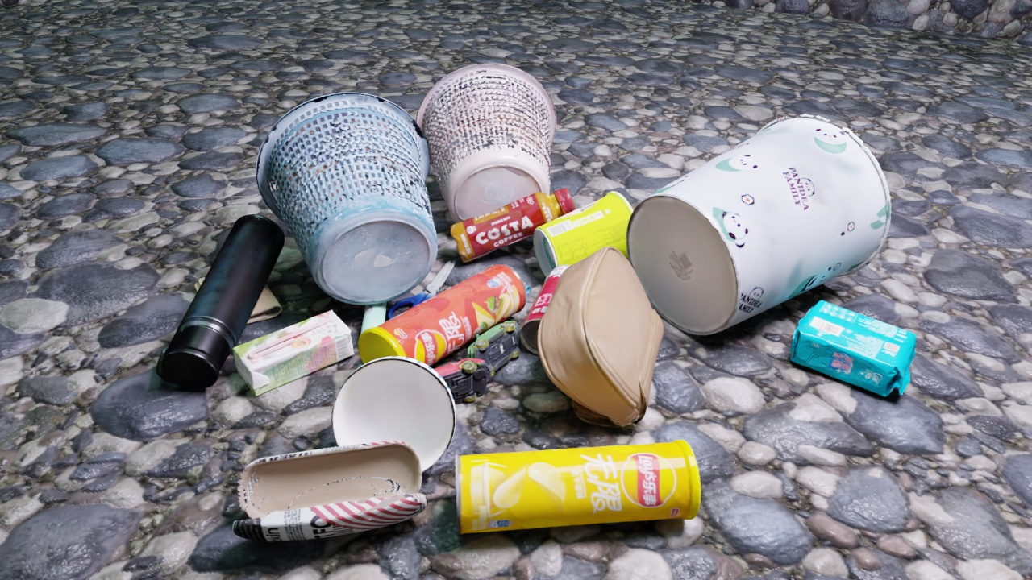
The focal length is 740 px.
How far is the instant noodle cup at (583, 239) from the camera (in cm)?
101.0
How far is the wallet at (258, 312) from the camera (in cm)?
94.8
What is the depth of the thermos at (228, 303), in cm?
88.0
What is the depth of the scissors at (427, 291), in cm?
98.0
